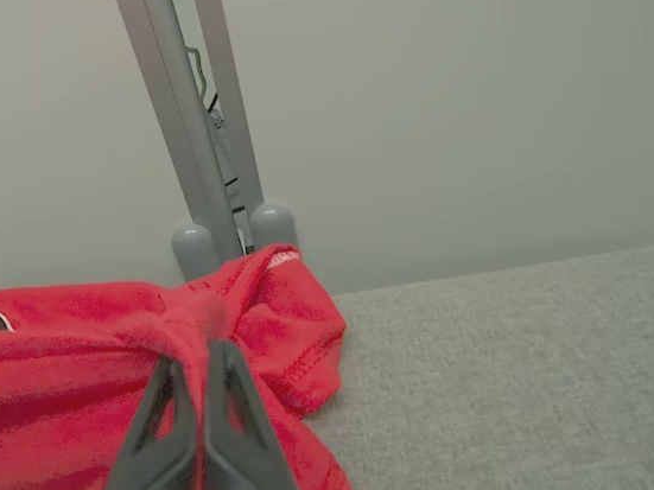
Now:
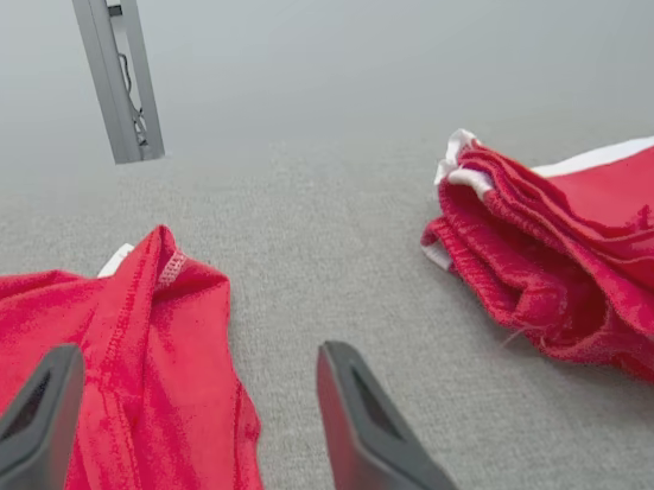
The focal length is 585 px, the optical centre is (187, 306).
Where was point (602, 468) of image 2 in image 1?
out of view
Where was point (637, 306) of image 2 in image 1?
out of view
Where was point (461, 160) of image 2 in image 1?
out of view
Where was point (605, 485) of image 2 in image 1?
out of view
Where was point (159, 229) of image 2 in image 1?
moved
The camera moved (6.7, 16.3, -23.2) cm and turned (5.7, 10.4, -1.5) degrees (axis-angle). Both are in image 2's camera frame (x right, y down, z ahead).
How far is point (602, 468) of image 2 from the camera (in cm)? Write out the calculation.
Match in image 1: out of view, so can't triangulate
Estimated depth ≈ 18.8 cm
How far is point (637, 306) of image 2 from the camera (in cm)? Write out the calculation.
Match in image 1: out of view, so can't triangulate
Estimated depth ≈ 17.8 cm
